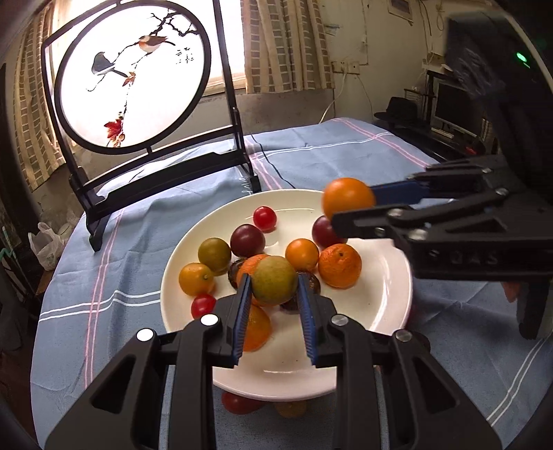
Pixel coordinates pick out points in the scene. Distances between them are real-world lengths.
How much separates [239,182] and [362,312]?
320 millimetres

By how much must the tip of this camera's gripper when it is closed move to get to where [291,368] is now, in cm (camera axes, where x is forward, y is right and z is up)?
(1.7, 1.5, -8.1)

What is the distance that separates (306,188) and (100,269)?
38.0 cm

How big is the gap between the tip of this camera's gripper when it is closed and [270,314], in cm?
7.6

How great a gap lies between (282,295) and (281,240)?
0.512 ft

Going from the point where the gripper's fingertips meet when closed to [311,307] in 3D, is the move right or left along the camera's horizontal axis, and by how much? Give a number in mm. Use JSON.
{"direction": "right", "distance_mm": 17}

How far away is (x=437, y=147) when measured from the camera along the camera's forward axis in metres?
0.771

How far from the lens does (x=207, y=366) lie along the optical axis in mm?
58

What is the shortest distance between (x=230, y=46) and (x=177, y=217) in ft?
3.158

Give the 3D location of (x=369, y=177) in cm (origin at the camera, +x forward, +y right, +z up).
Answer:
(37.0, 18.4, 9.6)

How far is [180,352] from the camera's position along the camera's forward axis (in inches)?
2.30

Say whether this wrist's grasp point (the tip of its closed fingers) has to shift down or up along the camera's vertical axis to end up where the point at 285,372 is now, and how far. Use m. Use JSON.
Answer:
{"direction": "down", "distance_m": 0.084}

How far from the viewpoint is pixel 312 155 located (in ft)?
1.511

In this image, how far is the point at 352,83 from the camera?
980mm

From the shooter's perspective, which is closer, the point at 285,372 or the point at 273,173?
the point at 285,372

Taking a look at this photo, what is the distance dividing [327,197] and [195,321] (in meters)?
0.112

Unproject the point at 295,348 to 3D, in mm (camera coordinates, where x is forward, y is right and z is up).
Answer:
(162, 19, -104)

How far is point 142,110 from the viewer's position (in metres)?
0.274

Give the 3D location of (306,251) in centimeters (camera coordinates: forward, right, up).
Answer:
(20.6, 3.2, -2.3)

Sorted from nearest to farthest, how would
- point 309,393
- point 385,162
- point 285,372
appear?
point 309,393, point 285,372, point 385,162

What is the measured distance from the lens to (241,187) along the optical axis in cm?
39.1

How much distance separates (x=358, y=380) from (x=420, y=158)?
51.9 cm

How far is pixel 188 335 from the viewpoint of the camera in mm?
67

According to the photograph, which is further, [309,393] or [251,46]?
[251,46]

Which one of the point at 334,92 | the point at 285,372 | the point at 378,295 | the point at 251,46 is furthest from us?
the point at 334,92

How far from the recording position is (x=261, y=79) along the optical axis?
0.776 meters

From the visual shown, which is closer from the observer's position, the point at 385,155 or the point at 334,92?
the point at 385,155
